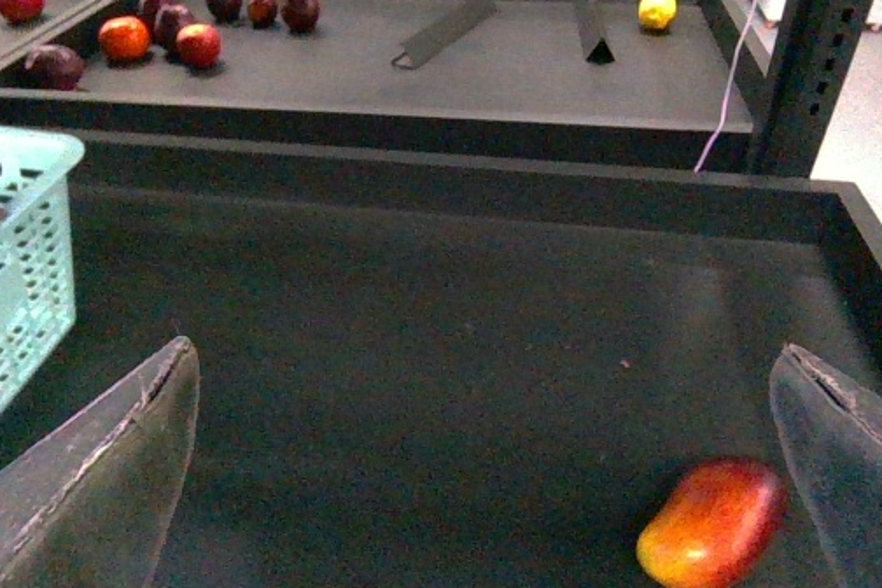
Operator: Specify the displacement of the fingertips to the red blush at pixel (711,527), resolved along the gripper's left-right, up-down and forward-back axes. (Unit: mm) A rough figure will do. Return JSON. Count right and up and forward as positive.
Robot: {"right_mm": 174, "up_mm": -330, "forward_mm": 209}
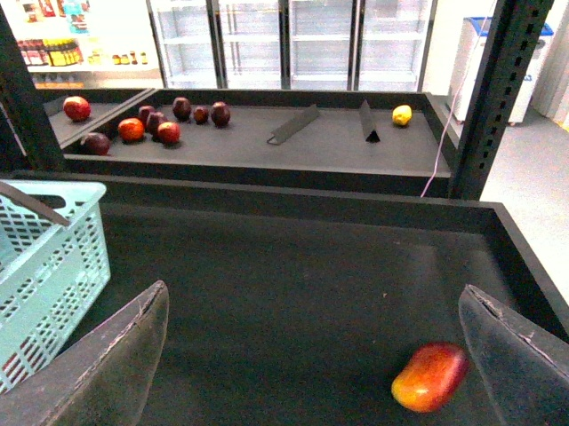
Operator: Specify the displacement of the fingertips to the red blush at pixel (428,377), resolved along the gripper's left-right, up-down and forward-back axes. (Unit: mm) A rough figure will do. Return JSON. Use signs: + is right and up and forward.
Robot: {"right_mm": 174, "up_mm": -330, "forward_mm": 209}
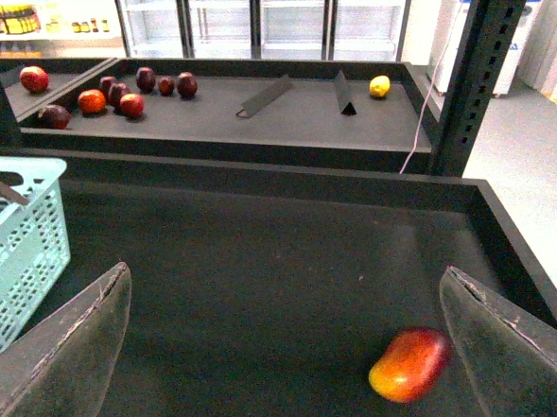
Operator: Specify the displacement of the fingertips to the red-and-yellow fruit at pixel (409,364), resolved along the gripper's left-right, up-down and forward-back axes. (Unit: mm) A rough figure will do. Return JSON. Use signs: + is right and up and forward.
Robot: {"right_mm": 177, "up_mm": -330, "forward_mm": 210}
